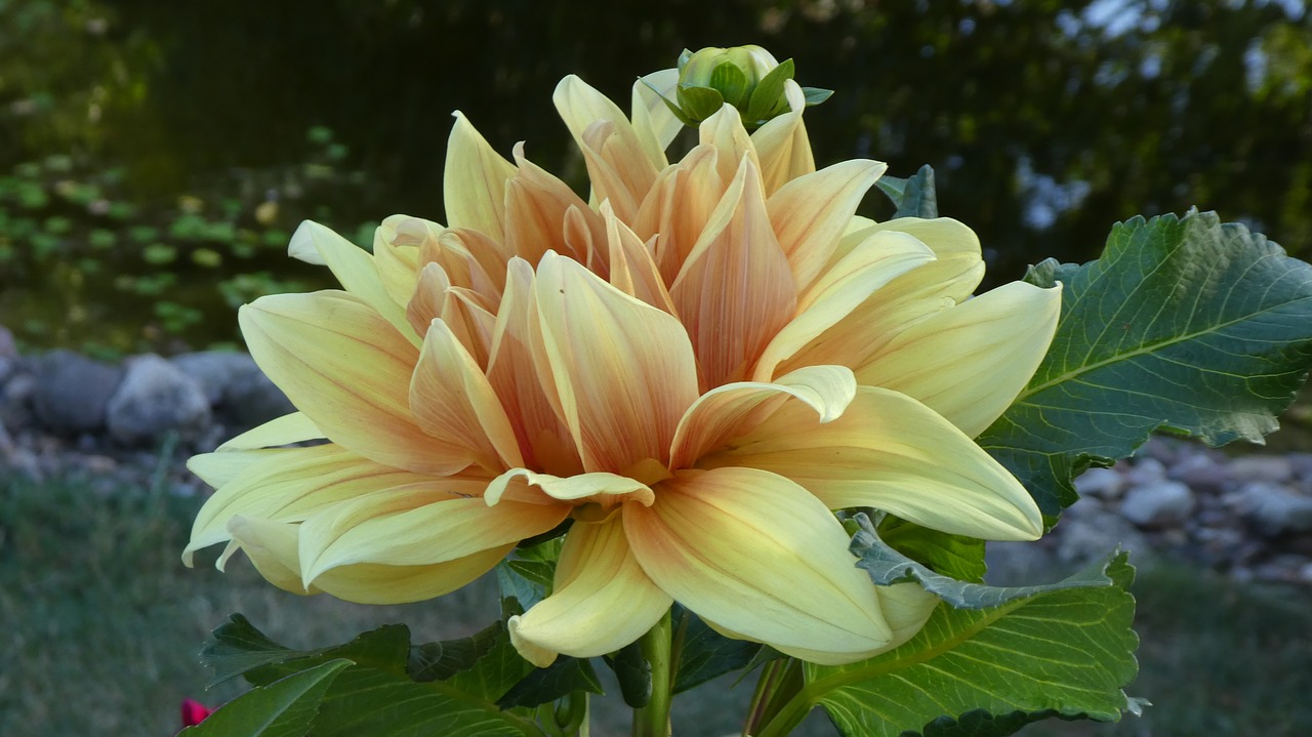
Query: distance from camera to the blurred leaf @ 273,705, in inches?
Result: 17.2 in
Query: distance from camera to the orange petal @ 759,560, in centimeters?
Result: 41.7 cm
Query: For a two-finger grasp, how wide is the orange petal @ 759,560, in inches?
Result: 1.4 in
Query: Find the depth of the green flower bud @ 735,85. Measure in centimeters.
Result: 50.1 cm
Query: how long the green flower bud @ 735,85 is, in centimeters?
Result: 4.0 cm
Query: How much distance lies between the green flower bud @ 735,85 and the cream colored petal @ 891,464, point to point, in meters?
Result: 0.120 m
